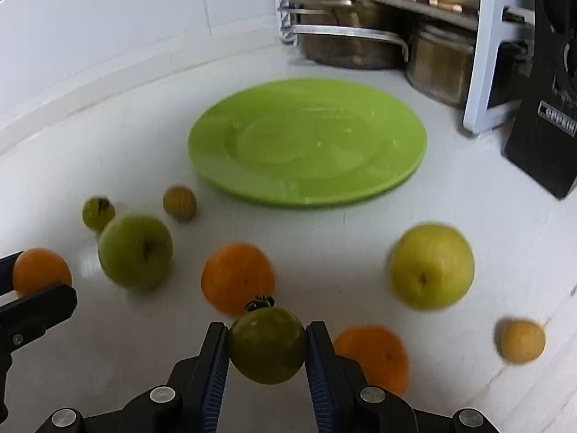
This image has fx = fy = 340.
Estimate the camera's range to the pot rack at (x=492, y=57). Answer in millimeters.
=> Roughly 215 millimeters from the viewpoint.
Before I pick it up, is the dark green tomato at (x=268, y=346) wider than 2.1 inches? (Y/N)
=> N.
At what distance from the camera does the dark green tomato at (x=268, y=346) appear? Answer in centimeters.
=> The camera is 10.7 centimeters from the dark green tomato at (x=268, y=346).
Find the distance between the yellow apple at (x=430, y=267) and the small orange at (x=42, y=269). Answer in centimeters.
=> 18.8 centimeters or so.
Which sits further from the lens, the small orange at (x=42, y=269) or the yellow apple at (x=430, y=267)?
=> The yellow apple is deeper.
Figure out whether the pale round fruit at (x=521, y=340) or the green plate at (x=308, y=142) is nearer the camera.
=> The pale round fruit is the nearer one.
